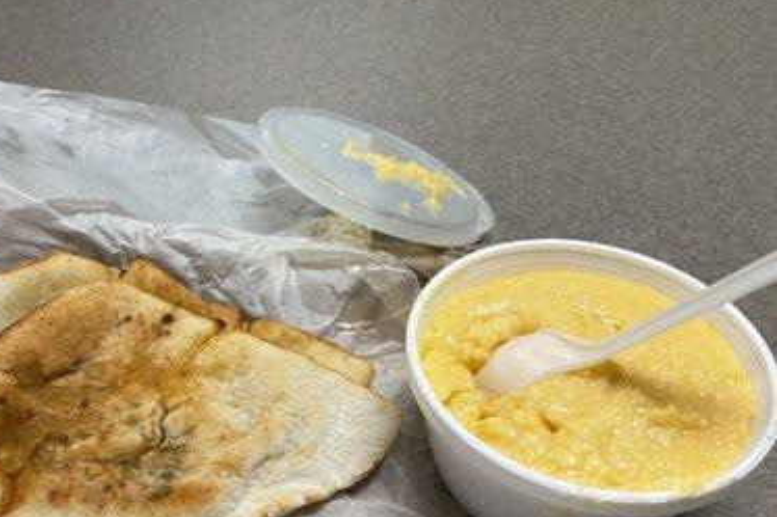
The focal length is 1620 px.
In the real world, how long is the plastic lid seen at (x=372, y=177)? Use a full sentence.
In the real world, the longest dimension of the plastic lid seen at (x=372, y=177) is about 9.7 cm.
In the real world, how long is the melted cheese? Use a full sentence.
In the real world, the longest dimension of the melted cheese is about 11.0 cm.
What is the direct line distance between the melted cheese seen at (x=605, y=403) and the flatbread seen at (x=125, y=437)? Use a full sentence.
The 3D distance between the melted cheese seen at (x=605, y=403) and the flatbread seen at (x=125, y=437) comes to 16.1 cm.
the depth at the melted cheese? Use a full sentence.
The melted cheese has a depth from the camera of 52.3 cm.
